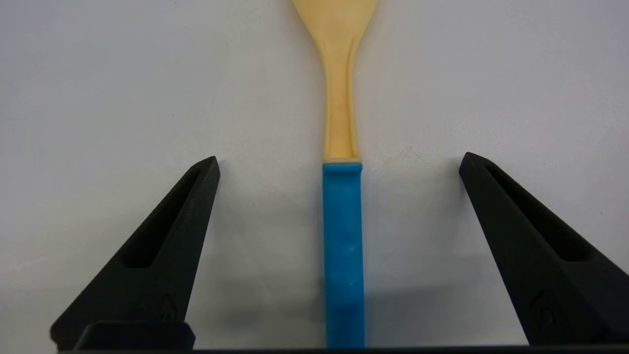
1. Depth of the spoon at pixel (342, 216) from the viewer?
11.8 cm
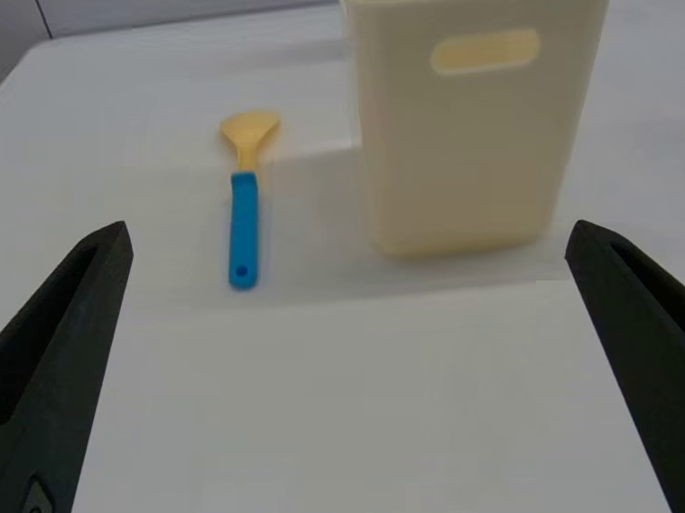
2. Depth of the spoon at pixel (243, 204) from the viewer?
31.6 cm
